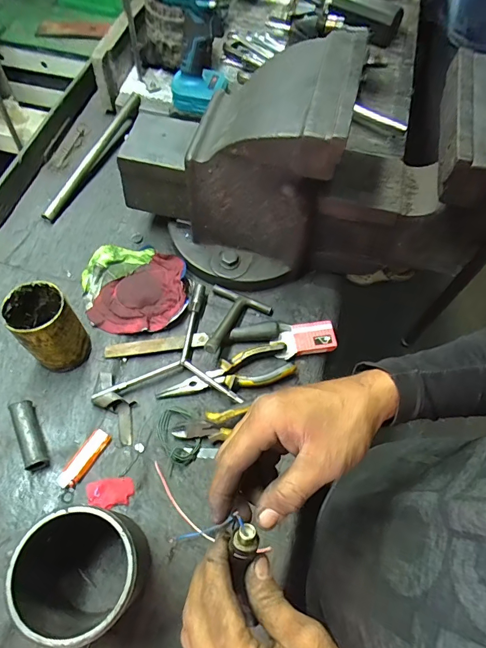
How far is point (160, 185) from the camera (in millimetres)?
595

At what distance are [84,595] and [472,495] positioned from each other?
1.356ft

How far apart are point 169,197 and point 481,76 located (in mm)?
407

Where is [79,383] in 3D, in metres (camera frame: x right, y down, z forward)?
(-0.234, 0.086, 0.552)

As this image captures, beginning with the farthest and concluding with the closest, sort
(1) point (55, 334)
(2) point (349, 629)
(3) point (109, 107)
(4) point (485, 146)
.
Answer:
(3) point (109, 107), (1) point (55, 334), (4) point (485, 146), (2) point (349, 629)

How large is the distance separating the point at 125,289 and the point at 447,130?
1.516 ft

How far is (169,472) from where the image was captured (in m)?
0.504

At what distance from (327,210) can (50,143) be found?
21.85 inches

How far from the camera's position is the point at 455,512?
268mm

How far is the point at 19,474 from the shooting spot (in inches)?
19.05

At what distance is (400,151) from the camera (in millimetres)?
810

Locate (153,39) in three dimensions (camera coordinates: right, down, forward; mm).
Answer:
(-180, -560, 821)

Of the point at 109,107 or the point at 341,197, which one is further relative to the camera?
the point at 109,107

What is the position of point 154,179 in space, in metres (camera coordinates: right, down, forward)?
(-0.130, -0.208, 0.588)

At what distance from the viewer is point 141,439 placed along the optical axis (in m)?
0.524

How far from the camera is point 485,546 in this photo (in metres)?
0.238

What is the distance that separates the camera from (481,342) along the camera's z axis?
0.322 m

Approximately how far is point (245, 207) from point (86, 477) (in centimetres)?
41.7

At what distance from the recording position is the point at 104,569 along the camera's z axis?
443mm

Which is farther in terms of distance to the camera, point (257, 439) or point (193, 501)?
point (193, 501)

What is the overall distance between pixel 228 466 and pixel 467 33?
1.353 metres

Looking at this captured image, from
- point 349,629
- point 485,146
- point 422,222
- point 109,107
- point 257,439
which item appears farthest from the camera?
point 109,107

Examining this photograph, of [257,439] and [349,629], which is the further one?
[349,629]
